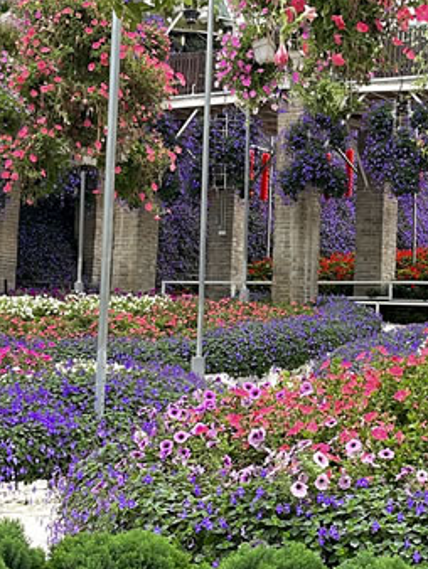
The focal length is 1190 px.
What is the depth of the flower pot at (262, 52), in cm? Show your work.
Endpoints: (263, 36), (263, 65)
Actual size ≈ 19.2 cm
Apparent size = 65 - 36 = 29 px
Distance = focal length · actual size / apparent size = 1190 · 19.2 / 29 = 787.9 cm
